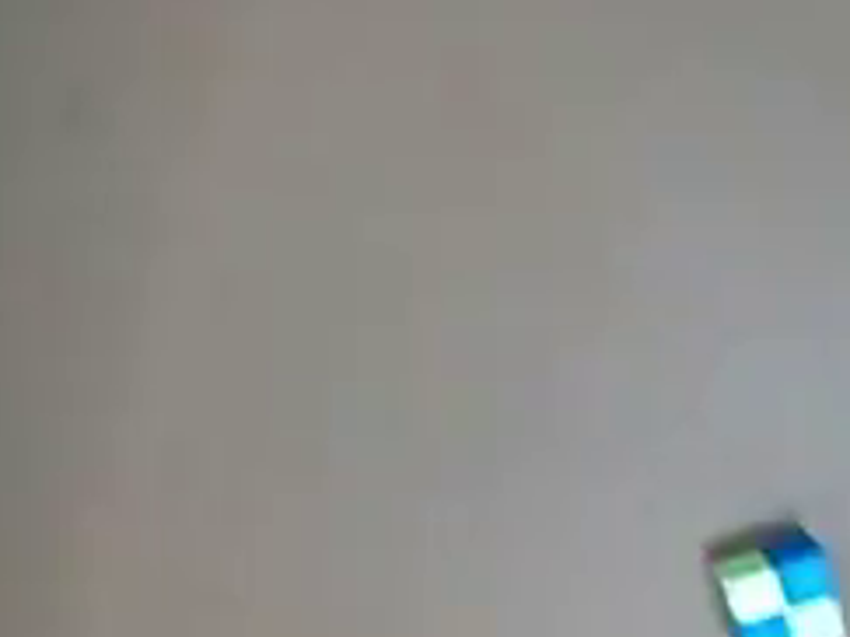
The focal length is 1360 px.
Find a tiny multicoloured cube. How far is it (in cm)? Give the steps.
Location: (778, 593)
Edges: (717, 608), (834, 574)
Size in pixels = √((834 − 717)² + (608 − 574)²) = 122 px
Real size ≈ 4.8 cm
Depth = focal length × real size ÷ size in pixels = 1360 × 4.8 ÷ 122 = 53.5 cm
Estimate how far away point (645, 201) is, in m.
0.507
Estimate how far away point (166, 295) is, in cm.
51.8
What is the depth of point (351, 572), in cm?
55.5
